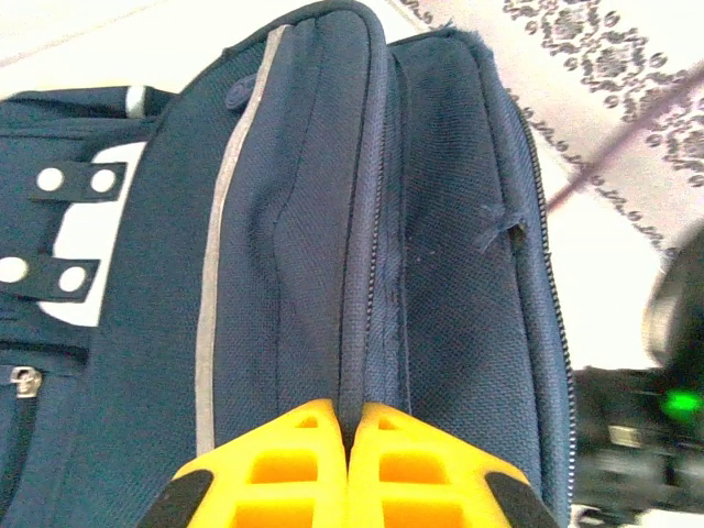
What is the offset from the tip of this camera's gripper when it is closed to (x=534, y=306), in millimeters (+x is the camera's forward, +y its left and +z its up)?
(4, -42, 25)

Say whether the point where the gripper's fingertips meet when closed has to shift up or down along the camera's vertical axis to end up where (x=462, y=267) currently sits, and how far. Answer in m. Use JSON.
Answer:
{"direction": "up", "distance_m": 0.034}

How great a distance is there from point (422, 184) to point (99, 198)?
0.977 feet

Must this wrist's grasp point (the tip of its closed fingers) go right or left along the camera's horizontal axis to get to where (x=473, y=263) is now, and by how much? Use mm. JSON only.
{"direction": "right", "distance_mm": 31}

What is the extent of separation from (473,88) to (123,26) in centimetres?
42.2

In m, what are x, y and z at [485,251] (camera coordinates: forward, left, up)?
(0.107, -0.035, 0.004)

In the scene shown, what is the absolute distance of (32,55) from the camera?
1.254 feet

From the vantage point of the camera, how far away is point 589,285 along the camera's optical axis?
42.5 cm

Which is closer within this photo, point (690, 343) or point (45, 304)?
point (690, 343)

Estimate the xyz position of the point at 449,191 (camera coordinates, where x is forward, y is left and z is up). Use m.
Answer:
(0.119, -0.029, 0.021)

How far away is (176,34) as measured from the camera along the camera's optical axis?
0.422m

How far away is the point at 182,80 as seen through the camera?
40.5cm

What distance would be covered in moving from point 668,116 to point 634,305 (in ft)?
0.632

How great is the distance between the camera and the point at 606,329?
411 mm

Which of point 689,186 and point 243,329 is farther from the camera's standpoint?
point 689,186

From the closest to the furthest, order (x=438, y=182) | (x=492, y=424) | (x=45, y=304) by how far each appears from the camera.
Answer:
(x=492, y=424)
(x=438, y=182)
(x=45, y=304)

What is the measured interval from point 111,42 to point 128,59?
2.5cm

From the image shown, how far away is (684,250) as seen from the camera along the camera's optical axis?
0.424 ft

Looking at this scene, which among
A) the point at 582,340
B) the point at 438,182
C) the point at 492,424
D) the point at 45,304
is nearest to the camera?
the point at 492,424

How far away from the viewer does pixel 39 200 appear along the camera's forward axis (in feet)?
1.058

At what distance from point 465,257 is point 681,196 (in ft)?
1.619

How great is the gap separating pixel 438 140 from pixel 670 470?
0.488ft

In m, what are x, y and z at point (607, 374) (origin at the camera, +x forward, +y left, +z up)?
(0.183, -0.113, -0.046)

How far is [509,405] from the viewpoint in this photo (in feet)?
0.306

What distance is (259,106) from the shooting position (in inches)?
6.02

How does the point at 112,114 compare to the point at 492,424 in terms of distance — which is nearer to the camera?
the point at 492,424

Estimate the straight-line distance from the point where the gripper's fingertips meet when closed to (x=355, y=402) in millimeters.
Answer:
12
